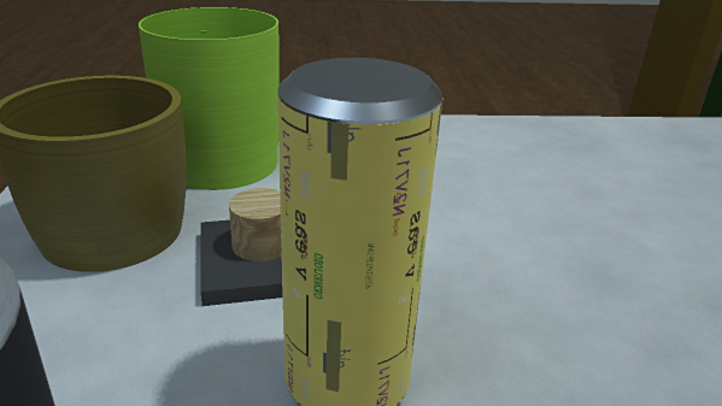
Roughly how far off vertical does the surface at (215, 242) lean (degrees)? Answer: Approx. 90 deg
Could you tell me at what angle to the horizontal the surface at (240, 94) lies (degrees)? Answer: Approx. 89 deg
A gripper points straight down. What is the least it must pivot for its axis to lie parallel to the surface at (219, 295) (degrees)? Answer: Approx. 2 deg
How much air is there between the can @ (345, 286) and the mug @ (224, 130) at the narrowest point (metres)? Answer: Approx. 0.15 m
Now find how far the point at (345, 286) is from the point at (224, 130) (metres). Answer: Approx. 0.20 m
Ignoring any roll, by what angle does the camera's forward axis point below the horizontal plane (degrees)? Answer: Approx. 30 deg
